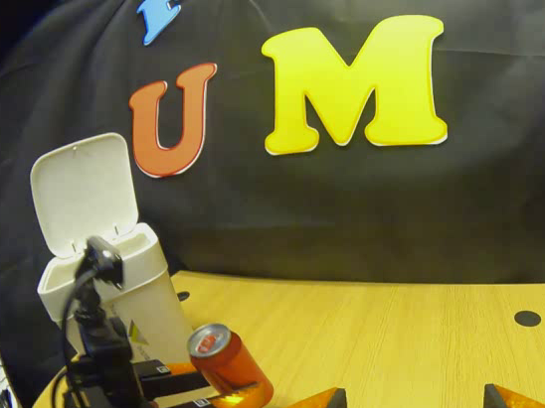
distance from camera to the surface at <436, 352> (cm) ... 41.6
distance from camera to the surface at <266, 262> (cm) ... 79.1
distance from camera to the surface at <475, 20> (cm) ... 42.8
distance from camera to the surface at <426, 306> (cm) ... 55.5
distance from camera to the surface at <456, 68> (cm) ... 46.1
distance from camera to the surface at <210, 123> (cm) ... 73.2
